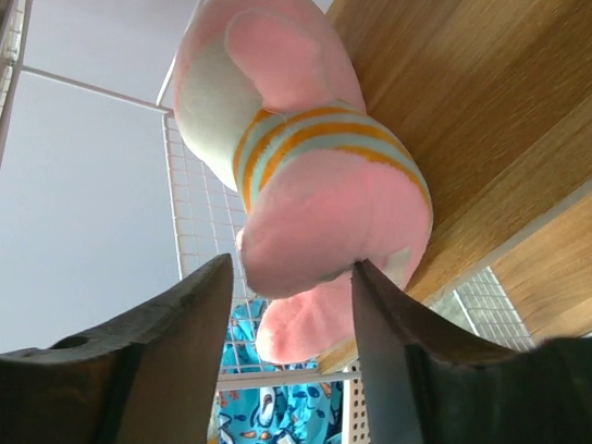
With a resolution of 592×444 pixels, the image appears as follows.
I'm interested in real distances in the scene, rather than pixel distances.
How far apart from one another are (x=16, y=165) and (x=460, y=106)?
339 mm

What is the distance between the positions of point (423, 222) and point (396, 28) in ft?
0.368

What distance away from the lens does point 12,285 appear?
0.469 meters

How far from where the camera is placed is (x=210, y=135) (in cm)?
16.0

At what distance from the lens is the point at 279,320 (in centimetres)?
15.8

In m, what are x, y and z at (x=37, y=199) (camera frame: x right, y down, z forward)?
(-0.227, -0.020, 0.378)

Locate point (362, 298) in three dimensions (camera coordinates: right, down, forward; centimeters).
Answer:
(1.8, 2.1, 11.7)

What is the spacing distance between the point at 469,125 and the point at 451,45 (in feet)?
0.128

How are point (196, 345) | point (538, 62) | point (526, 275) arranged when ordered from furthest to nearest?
point (526, 275) > point (538, 62) > point (196, 345)

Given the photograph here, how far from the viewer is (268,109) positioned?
150mm

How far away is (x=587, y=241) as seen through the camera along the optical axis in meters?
0.336

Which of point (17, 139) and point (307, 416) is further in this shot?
point (307, 416)

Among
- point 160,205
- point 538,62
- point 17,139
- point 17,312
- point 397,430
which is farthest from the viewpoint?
point 17,312

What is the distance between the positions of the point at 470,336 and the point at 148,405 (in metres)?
0.059

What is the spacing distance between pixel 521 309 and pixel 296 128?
32.7 cm

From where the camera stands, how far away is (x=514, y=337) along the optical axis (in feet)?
1.246

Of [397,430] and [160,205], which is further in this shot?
[160,205]

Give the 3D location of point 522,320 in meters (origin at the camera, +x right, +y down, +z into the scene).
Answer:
(0.200, 0.087, 0.373)

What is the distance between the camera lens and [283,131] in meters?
0.143

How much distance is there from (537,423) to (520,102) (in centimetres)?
14.0

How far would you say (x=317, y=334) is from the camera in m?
0.155

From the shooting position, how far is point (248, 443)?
0.506 metres

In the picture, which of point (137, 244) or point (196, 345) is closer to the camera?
point (196, 345)
